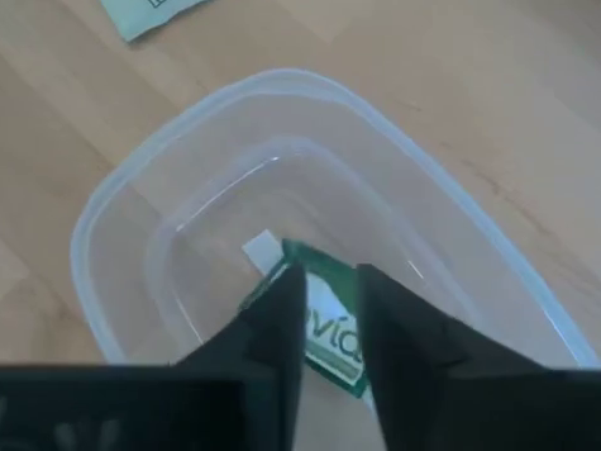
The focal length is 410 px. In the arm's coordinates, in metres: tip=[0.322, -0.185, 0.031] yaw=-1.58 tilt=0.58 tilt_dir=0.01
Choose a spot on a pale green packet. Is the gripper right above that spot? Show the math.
Pale green packet: pixel (134, 15)
Going straight down, the gripper lands at: (321, 297)
Gap right in the picture ~ -0.076 m
Gap up in the picture ~ 0.113 m
Picture right, in the arm's axes = (cos(yaw), sin(yaw)) = (cos(-1.58), sin(-1.58)) = (-0.009, -1.000)
Picture up, in the arm's axes = (-sin(yaw), cos(yaw)) = (1.000, -0.009)
Move = gap right * picture right + gap up * picture up = -0.076 * (-0.009, -1.000) + 0.113 * (1.000, -0.009) = (0.114, 0.075) m
Target = tip + move = (0.322, -0.185) + (0.114, 0.075) = (0.436, -0.110) m
Distance to move = sqrt(0.114**2 + 0.075**2) = 0.136 m
Lined up (within 0.02 m)? 0.136 >= 0.02, so no
